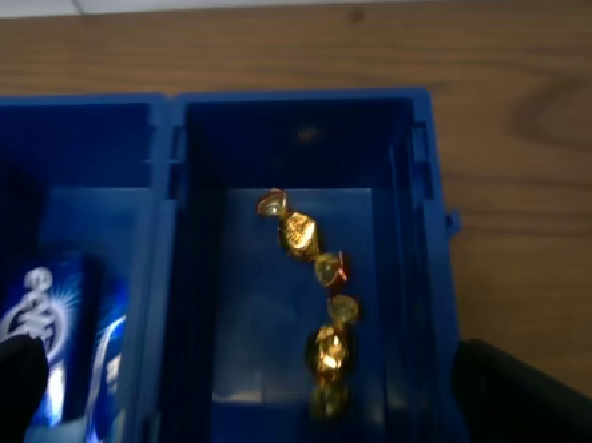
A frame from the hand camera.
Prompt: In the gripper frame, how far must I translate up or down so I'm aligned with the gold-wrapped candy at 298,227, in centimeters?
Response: 4.1 down

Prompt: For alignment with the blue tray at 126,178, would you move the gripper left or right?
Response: left

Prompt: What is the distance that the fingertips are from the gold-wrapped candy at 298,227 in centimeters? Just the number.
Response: 12.6

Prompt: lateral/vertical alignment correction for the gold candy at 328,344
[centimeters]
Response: 3.3 right; 7.7 down

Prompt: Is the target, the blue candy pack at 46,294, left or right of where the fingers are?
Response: left

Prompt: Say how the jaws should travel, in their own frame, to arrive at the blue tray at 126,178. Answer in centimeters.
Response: 7.1 left; 2.4 down; 14.0 forward

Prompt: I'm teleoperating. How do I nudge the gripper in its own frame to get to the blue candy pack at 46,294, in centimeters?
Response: 10.0 left; 6.1 down; 8.8 forward

